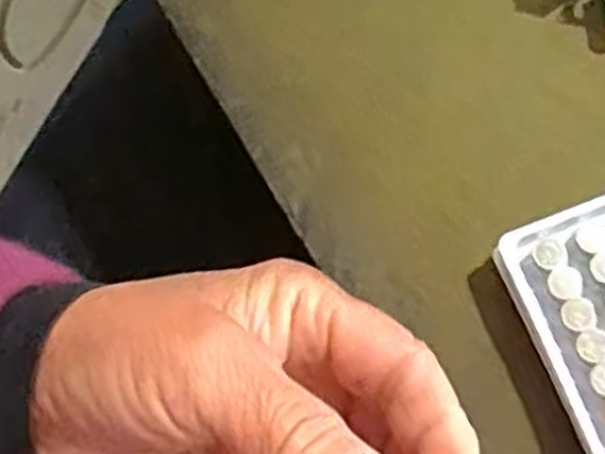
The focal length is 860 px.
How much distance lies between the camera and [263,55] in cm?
35.4

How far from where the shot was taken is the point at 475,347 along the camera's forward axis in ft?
1.011

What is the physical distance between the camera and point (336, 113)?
0.342 m

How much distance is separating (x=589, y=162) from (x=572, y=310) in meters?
0.067

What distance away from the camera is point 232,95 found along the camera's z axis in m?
0.349

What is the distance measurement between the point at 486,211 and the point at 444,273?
0.029m

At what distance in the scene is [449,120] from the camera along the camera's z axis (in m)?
0.331

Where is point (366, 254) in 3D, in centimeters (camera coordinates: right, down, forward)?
(2.4, 1.0, 32.2)

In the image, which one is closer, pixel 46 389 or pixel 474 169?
pixel 46 389

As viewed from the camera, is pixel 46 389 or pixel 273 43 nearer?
pixel 46 389

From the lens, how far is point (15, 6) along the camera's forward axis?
1251 mm

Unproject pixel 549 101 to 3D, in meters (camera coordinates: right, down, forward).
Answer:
(0.097, -0.049, 0.328)

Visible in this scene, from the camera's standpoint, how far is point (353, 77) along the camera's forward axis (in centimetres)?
34.6

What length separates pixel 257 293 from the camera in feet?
0.817

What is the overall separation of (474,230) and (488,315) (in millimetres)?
32

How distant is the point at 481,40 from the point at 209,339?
185 millimetres

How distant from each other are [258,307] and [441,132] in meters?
0.122

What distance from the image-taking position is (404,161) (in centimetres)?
33.0

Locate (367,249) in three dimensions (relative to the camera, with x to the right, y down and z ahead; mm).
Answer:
(25, 8, 323)

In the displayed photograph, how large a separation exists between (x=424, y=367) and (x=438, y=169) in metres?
0.113
